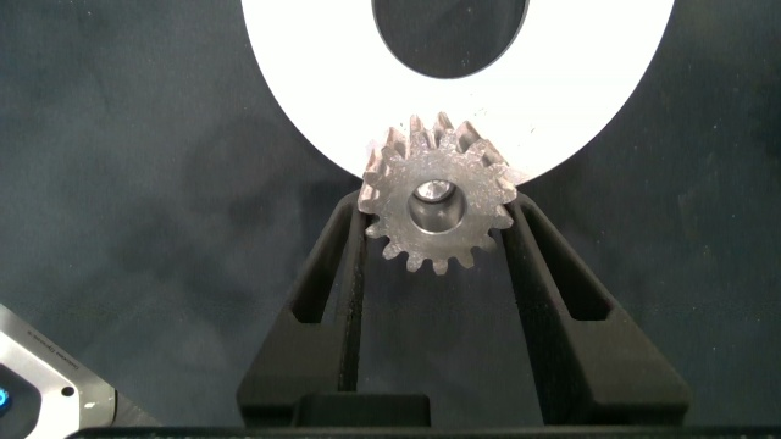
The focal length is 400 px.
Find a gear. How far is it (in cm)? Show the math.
Location: (467, 183)
Endpoints: (381, 147), (490, 249)
Apparent span = √((490 - 381)² + (249 - 147)²) = 149 px
True span ≈ 4.0 cm
Distance = focal length · true span / apparent span = 400 · 4.0 / 149 = 10.7 cm
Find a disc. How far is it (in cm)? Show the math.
Location: (538, 103)
Endpoints: (272, 90), (632, 90)
Apparent span = 632 - 272 = 360 px
True span ≈ 12.4 cm
Distance = focal length · true span / apparent span = 400 · 12.4 / 360 = 13.8 cm
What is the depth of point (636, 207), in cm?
15.5
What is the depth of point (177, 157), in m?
0.16
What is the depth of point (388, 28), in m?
0.14
